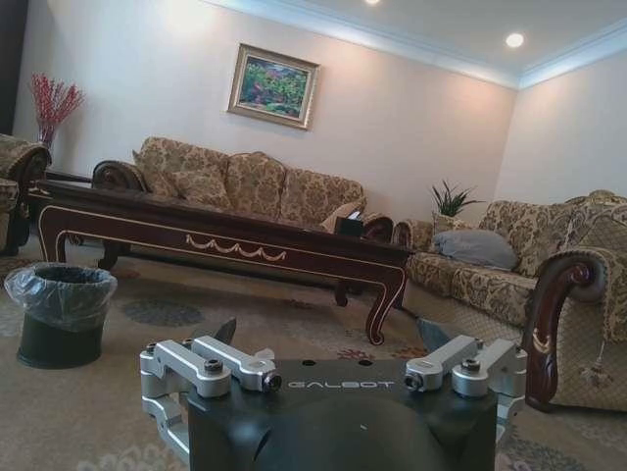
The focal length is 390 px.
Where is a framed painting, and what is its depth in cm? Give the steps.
Position in the image: (272, 88)
Edge pixels: (234, 77), (313, 95)
Apparent size = sqrt((313 - 234)^2 + (95 - 77)^2) = 81 px
Actual size ≈ 76.9 cm
Distance from the camera = focal length * actual size / apparent size = 390 * 76.9 / 81 = 370.3 cm
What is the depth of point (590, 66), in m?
3.327
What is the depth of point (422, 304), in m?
2.471
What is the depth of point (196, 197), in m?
3.065
